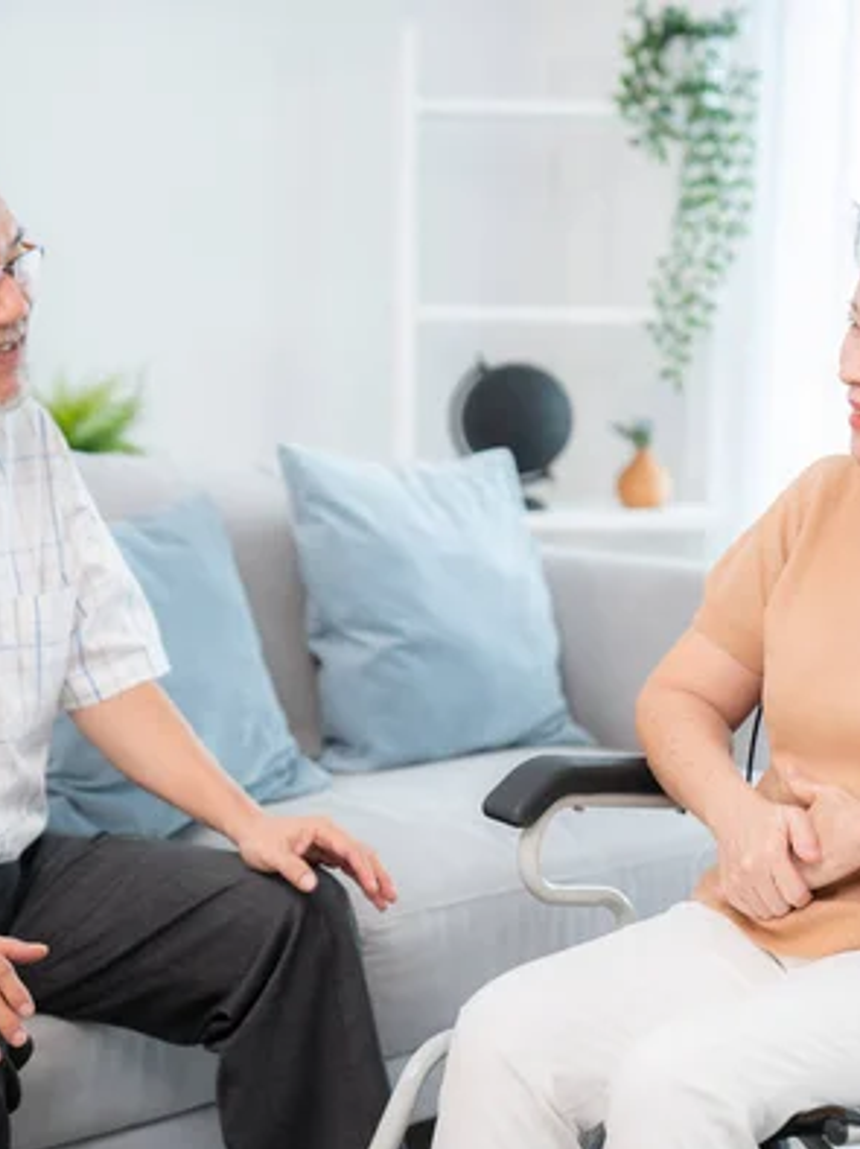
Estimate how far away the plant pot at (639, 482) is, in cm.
397.7
